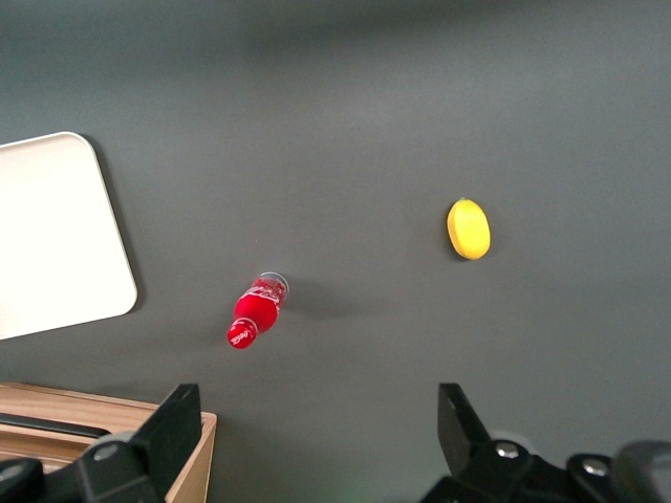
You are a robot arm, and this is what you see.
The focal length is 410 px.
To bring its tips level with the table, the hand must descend 434 mm.
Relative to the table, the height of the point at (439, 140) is 0 mm.
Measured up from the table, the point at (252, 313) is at 142 mm.
